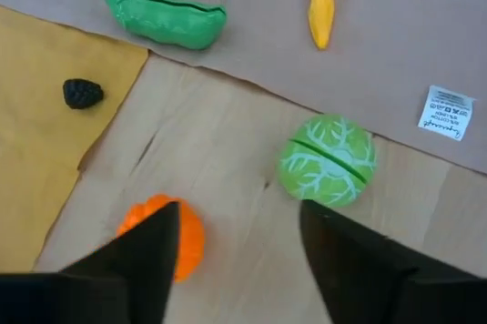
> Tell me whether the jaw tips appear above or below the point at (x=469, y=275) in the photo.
In the photo, the jaw tips are above the point at (x=469, y=275).
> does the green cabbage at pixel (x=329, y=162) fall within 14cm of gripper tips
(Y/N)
Y
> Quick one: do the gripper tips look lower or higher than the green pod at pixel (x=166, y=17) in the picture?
The gripper tips are lower in the picture.
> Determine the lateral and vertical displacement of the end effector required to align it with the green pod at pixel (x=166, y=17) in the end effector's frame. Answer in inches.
You'd move 1.5in left and 3.2in up.
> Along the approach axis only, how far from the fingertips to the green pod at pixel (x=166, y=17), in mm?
Close to 126mm.
